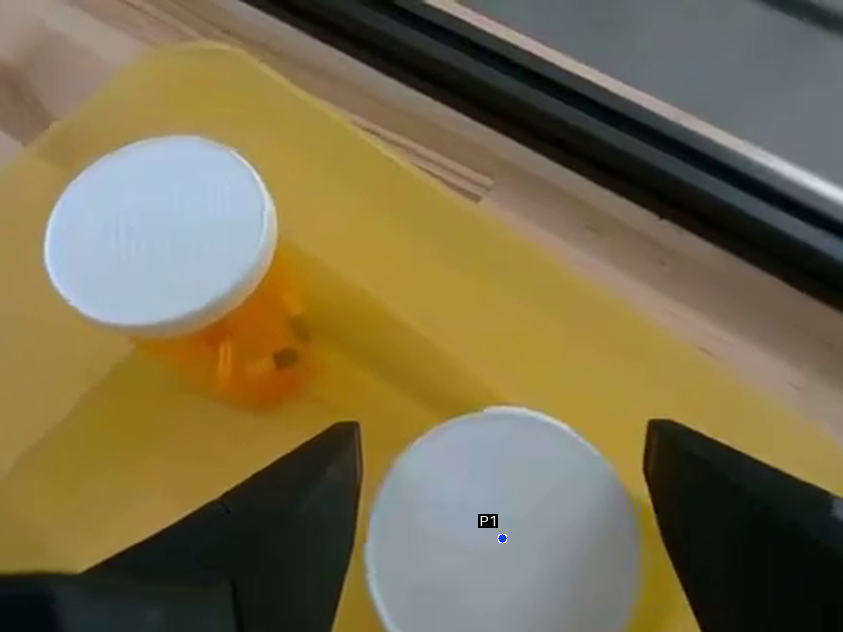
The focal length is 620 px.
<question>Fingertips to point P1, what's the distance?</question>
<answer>Close to 2.1 cm.</answer>
